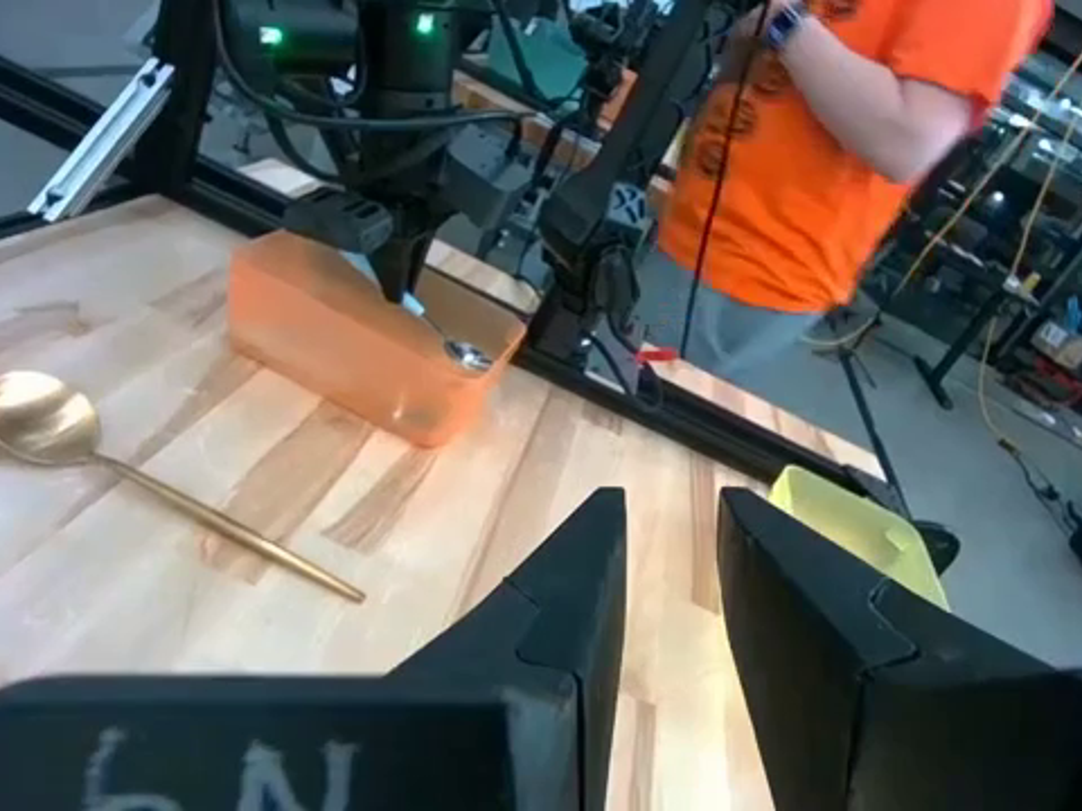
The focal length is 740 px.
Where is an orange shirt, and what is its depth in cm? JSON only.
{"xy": [810, 206], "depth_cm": 99.7}
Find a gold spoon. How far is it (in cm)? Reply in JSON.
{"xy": [39, 415], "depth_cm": 34.9}
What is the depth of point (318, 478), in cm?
43.5
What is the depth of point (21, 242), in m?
0.48
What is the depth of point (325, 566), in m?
0.39
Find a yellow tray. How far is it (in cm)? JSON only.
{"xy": [875, 532], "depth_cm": 60.3}
